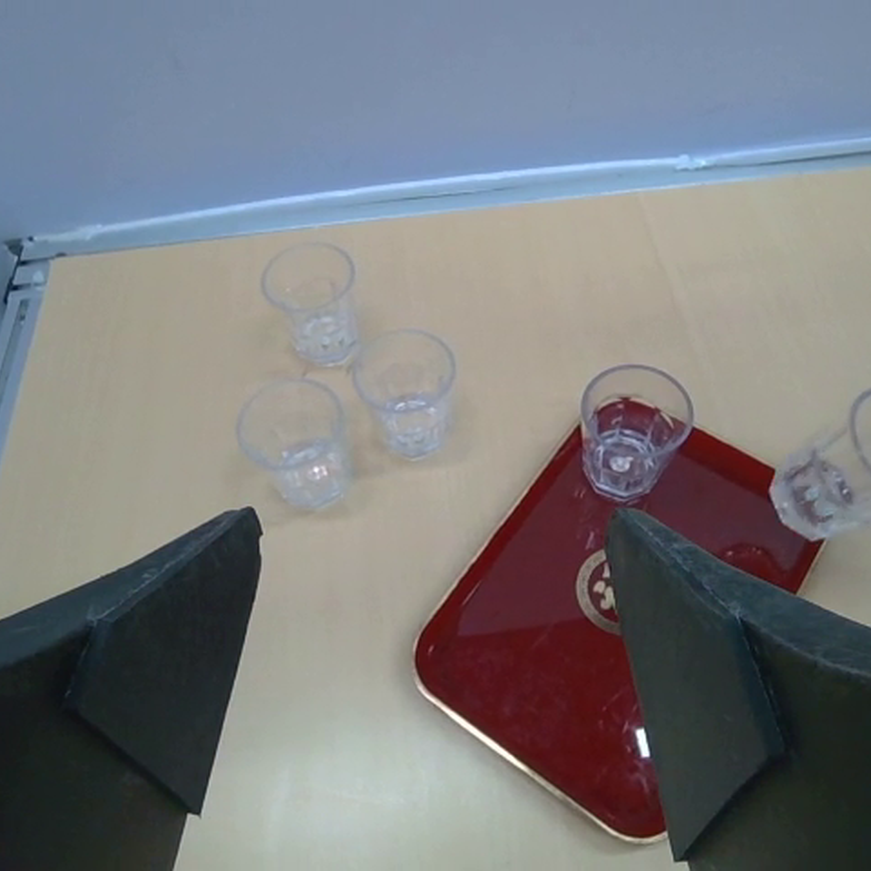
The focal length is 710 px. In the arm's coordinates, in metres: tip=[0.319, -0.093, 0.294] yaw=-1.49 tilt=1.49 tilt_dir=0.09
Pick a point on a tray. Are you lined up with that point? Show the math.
Tray: at (521, 661)
Where the gripper would land if lowered straight down: (476, 768)
Error right in the image ~ 0.027 m
Error up in the image ~ 0.055 m
Image right, in the arm's axes = (cos(yaw), sin(yaw)) = (cos(-1.49), sin(-1.49)) = (0.081, -0.997)
Image up, in the arm's axes = (-sin(yaw), cos(yaw)) = (0.997, 0.081)
Move = error right * image right + error up * image up = 0.027 * (0.081, -0.997) + 0.055 * (0.997, 0.081) = (0.057, -0.022) m
New position = tip + move = (0.319, -0.093) + (0.057, -0.022) = (0.376, -0.115) m
Length of the move = sqrt(0.057**2 + (-0.022)**2) = 0.061 m
Lined up (within 0.02 m)? 0.061 >= 0.02, so no
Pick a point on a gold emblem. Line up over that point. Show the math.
Gold emblem: at (594, 588)
Where the gripper would land if lowered straight down: (476, 768)
Error right in the image ~ 0.072 m
Error up in the image ~ 0.097 m
Image right, in the arm's axes = (cos(yaw), sin(yaw)) = (cos(-1.49), sin(-1.49)) = (0.081, -0.997)
Image up, in the arm's axes = (-sin(yaw), cos(yaw)) = (0.997, 0.081)
Move = error right * image right + error up * image up = 0.072 * (0.081, -0.997) + 0.097 * (0.997, 0.081) = (0.103, -0.064) m
New position = tip + move = (0.319, -0.093) + (0.103, -0.064) = (0.422, -0.157) m
Length of the move = sqrt(0.103**2 + (-0.064)**2) = 0.121 m
Lined up before the move (within 0.02 m)? 0.121 >= 0.02, so no
